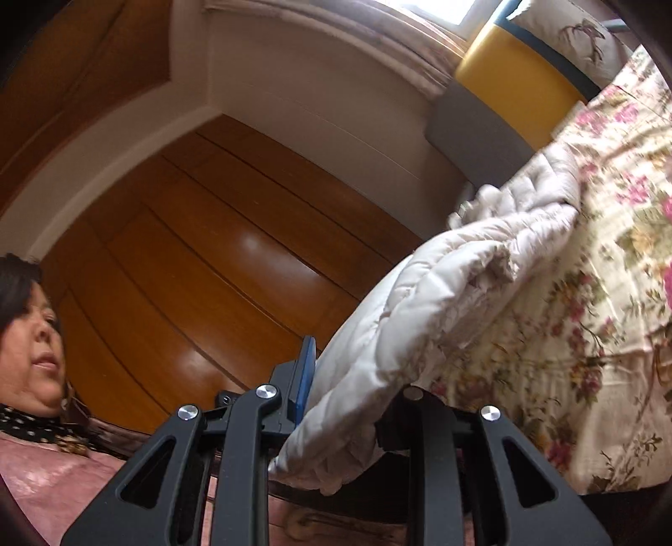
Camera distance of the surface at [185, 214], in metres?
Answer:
It's 1.507 m away.
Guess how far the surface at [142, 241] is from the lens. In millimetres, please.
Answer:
Looks like 1343 mm.
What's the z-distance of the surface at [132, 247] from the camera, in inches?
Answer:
Estimated at 51.6 in.
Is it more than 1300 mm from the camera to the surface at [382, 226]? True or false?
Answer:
true
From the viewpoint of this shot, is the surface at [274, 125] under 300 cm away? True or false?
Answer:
true
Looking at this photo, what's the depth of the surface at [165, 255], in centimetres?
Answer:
It's roughly 135.9 cm from the lens.
